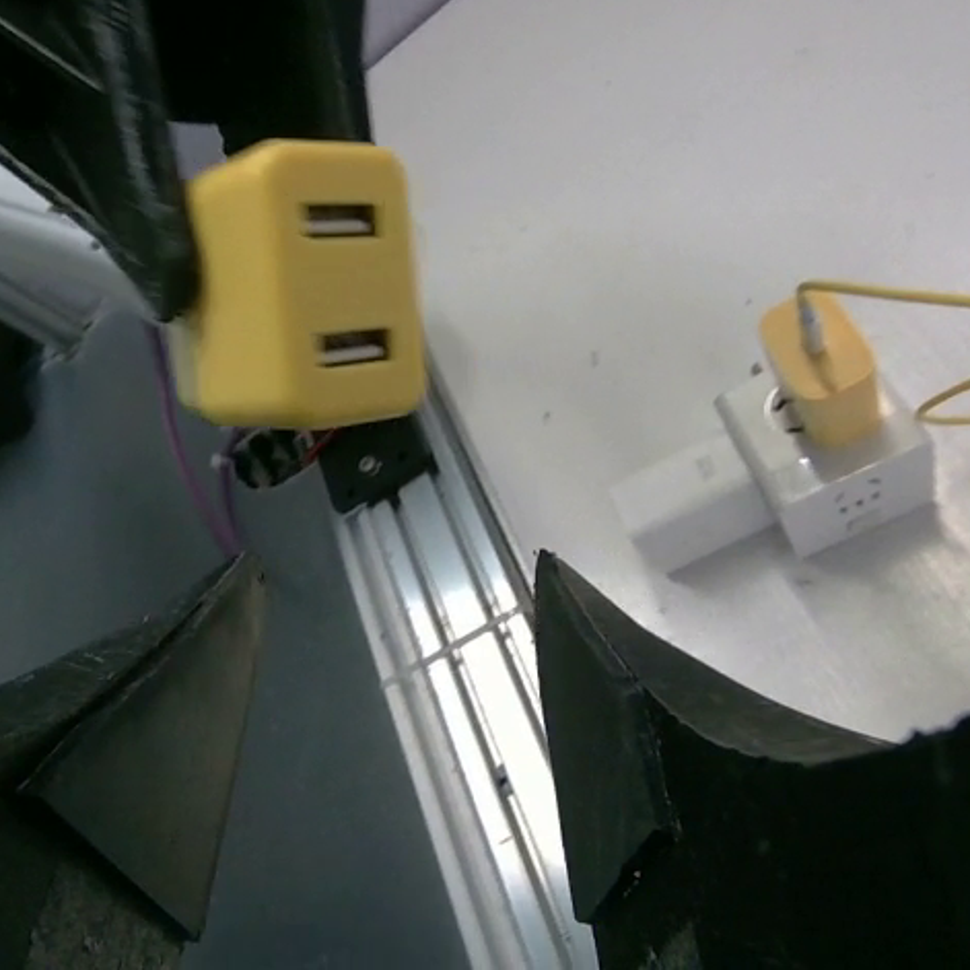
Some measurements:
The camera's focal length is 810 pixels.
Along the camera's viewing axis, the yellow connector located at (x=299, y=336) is 11.5 cm out.
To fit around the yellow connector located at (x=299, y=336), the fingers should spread 3.3 cm.
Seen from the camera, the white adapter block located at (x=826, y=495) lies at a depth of 30.6 cm.
